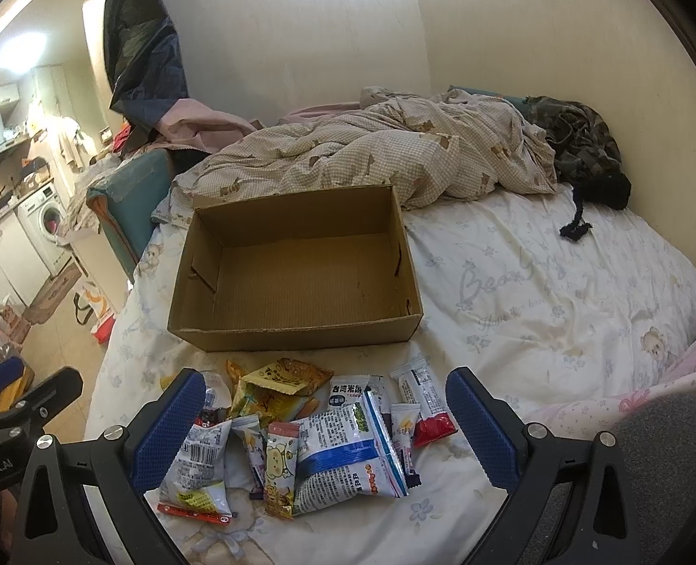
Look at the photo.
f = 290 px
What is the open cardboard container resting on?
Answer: The bed.
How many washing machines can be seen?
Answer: There is one washing machine.
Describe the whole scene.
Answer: An open, empty brown cardboard box sits on a bed with a white patterned sheet, and a pile of packaged snacks lies in front of it. A rumpled checked cover and some dark clothing are at the back of the bed. Through an opening on the left there is a tiled floor and a white front-loading washing machine.
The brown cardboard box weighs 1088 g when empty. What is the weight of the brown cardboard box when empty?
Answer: The brown cardboard box weighs 1088 g when empty.
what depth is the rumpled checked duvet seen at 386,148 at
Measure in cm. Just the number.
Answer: 56.4
